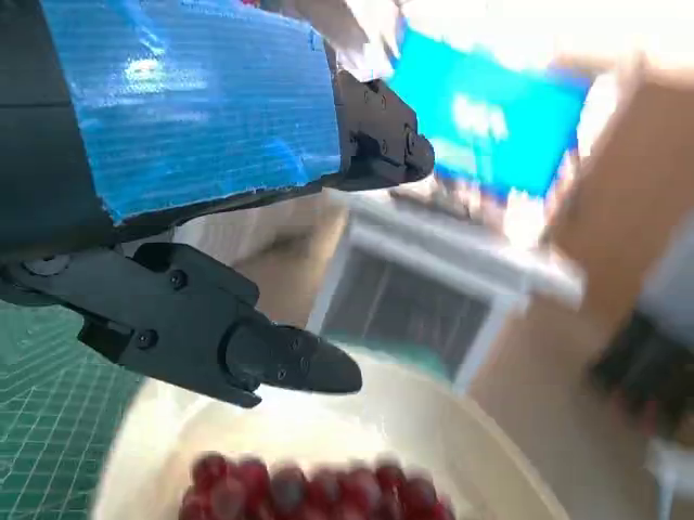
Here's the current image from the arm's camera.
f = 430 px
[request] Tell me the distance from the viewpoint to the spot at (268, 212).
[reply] Approximately 2095 millimetres.
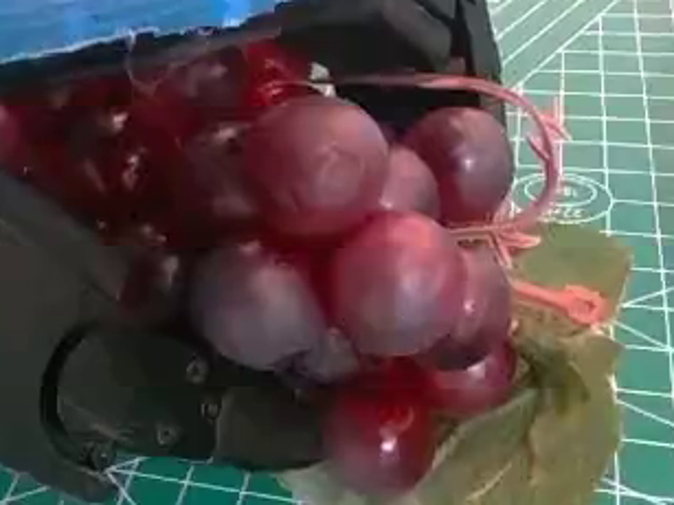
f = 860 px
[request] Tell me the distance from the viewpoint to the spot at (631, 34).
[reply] Approximately 225 millimetres.
